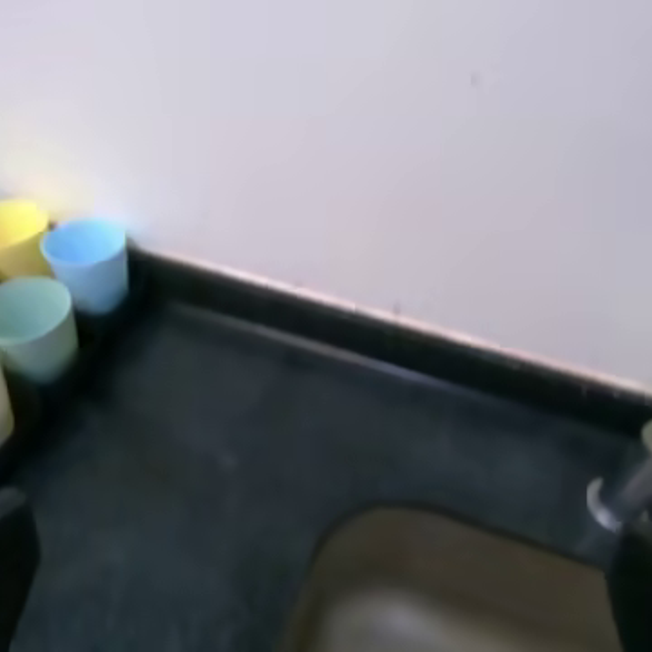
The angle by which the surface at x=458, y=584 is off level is 4°.
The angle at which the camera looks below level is 43°.
